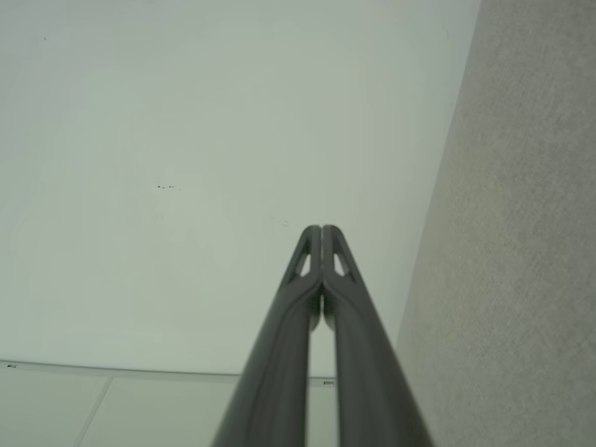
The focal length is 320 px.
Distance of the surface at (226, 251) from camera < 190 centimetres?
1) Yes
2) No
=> 1) Yes
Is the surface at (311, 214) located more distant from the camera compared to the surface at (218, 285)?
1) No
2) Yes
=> 1) No
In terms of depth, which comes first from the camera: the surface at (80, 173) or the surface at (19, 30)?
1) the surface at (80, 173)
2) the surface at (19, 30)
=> 2) the surface at (19, 30)
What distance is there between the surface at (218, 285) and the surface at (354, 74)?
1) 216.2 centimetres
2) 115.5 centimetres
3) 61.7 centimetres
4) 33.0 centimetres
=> 3) 61.7 centimetres
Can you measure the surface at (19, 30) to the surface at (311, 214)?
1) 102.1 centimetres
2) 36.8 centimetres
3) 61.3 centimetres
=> 3) 61.3 centimetres
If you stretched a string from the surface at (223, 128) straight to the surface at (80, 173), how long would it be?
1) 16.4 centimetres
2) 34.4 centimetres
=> 2) 34.4 centimetres
